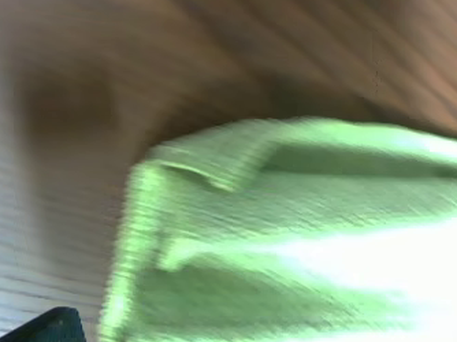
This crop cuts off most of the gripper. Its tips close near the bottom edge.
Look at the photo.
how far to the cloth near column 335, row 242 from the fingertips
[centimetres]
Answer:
9.1 cm
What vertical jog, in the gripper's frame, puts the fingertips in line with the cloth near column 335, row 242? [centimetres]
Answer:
down 3.5 cm
